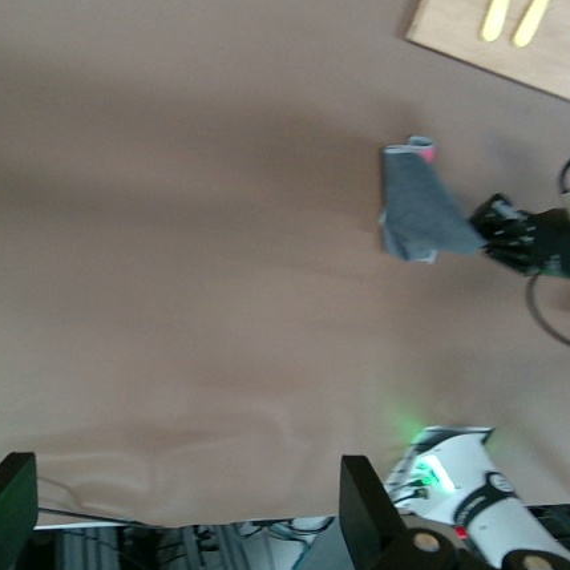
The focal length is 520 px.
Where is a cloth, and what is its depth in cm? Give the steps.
Location: (419, 206)
Endpoints: (384, 149), (438, 251)
Size in pixels = sqrt((438 - 384)**2 + (251 - 149)**2) = 115 px
Physical size ~ 15.2 cm
Depth = focal length * physical size / size in pixels = 520 * 15.2 / 115 = 68.7 cm
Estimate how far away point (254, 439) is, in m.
0.871
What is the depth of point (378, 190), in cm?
67.2
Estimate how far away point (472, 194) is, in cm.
71.8
